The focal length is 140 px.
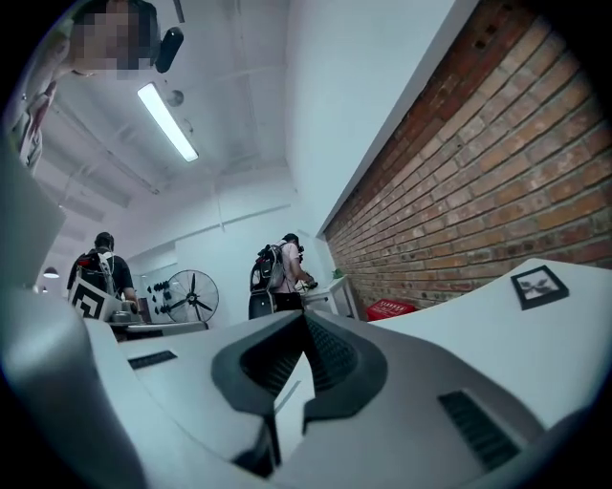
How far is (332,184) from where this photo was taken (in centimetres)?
111.9

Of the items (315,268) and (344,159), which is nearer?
(344,159)

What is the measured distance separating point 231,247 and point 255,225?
0.54 meters

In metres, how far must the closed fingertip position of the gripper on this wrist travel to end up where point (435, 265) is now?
0.78

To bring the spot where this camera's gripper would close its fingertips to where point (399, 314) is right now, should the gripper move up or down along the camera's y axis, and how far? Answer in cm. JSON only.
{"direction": "down", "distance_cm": 38.7}

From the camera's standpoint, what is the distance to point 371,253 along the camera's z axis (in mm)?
1108

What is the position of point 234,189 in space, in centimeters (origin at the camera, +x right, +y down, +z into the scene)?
(-131.6, -95.5, 242.7)

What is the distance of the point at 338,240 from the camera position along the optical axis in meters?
1.72

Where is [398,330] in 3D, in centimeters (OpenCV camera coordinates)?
(23.7, 23.2, 29.8)

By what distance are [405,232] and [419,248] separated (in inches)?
4.62

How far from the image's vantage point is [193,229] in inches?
86.07

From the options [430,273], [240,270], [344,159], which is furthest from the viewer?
[240,270]

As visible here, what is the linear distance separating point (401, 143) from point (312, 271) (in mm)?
1897

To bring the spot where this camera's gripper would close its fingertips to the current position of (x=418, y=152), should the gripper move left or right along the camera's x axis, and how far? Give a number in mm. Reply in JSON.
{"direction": "right", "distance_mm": 502}

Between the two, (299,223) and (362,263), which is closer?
(362,263)

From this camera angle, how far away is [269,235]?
2.30 metres

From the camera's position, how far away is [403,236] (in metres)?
0.74

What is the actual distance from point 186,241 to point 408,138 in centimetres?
309.6

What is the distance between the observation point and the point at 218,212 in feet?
7.55

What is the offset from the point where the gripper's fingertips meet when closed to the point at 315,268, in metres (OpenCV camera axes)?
(0.146, 0.370, 2.049)

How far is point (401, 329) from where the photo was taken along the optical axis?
0.981 ft

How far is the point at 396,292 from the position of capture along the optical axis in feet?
2.93

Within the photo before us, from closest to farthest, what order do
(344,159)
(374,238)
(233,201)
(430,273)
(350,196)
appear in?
(430,273) → (344,159) → (374,238) → (350,196) → (233,201)

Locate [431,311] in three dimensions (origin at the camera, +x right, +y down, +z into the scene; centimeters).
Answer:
(34.3, 19.3, 29.5)

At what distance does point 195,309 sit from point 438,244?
8.431ft

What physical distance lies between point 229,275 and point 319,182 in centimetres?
188.7

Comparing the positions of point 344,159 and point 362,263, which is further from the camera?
point 362,263
